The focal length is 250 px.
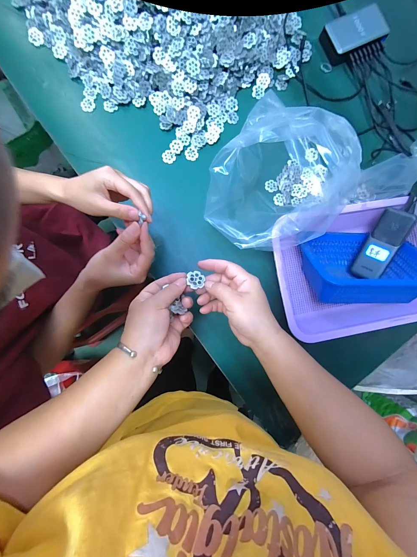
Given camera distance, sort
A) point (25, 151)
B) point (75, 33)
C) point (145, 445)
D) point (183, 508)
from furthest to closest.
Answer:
point (25, 151) → point (75, 33) → point (145, 445) → point (183, 508)

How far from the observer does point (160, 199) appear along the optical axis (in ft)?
1.629

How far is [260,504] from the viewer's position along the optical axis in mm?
169

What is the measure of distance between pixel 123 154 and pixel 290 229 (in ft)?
1.151

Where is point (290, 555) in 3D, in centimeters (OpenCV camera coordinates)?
(5.2, 17.3, 15.0)

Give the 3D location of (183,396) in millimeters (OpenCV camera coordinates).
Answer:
(-44, 214, 447)

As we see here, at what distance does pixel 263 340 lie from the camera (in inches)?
11.33

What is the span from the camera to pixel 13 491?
8.03 inches

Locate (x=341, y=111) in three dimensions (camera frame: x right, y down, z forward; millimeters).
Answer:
(286, -356, 536)

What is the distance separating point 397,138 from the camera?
0.531m

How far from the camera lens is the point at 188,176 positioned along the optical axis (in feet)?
1.661

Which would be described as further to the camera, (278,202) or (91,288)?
(278,202)

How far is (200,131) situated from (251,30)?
202mm

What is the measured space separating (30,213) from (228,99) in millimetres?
453

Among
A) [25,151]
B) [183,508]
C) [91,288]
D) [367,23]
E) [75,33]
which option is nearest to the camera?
[183,508]

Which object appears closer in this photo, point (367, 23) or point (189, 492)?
point (189, 492)

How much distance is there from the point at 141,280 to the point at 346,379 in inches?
18.17

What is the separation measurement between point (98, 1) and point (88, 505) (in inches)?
26.47

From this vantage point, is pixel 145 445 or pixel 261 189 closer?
pixel 145 445

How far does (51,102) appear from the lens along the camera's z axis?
492 mm

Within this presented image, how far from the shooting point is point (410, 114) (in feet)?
1.769

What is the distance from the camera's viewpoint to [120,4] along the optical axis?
437mm

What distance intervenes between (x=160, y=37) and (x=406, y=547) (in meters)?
0.713
